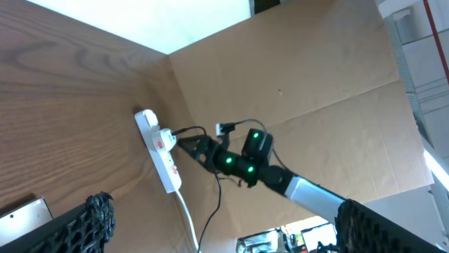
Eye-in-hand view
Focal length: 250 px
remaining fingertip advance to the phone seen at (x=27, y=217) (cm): 12.2
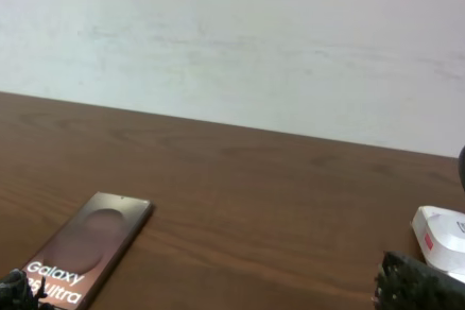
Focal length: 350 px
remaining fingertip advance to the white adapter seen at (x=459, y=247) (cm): 16.3
